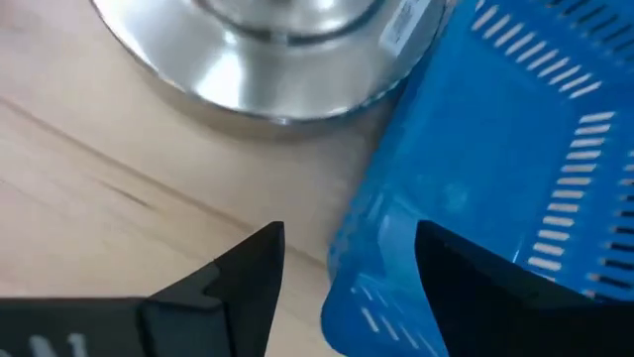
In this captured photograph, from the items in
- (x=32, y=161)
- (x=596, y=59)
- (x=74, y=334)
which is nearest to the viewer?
(x=74, y=334)

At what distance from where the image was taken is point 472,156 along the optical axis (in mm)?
154

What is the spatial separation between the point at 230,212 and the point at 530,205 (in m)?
0.147

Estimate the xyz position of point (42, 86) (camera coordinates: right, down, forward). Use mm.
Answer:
(-106, -36, 120)

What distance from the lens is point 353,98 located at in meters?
0.113

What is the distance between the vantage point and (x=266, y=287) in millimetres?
81

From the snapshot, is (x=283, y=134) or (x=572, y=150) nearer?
(x=283, y=134)

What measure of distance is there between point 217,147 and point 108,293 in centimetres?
7.0

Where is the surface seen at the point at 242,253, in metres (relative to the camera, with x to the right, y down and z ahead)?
(-0.019, 0.018, 0.078)

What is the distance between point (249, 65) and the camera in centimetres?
10.5

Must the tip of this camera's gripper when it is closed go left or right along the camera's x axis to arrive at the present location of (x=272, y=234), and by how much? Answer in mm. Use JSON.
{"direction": "left", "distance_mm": 24}

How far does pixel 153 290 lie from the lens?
12.4 centimetres

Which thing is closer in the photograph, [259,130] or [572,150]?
[259,130]

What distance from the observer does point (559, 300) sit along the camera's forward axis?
0.056m

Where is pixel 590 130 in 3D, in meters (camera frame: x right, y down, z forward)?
(0.137, -0.025, 0.159)

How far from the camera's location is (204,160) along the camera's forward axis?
132 mm

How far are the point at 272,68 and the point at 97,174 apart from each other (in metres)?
0.080

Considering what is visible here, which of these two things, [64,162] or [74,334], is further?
[64,162]

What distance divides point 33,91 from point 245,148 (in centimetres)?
8.1

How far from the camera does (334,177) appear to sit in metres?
0.145

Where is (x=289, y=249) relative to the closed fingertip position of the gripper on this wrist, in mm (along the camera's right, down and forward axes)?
(-23, 11, 29)

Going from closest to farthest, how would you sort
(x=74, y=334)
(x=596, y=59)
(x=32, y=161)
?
1. (x=74, y=334)
2. (x=32, y=161)
3. (x=596, y=59)

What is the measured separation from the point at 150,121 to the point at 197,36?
0.046m

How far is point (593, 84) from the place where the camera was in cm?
15.7

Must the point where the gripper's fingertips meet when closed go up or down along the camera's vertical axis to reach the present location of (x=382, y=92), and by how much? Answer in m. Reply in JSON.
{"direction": "up", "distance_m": 0.051}

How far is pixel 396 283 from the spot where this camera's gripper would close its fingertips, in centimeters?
5.1

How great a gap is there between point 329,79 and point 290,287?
0.086 meters
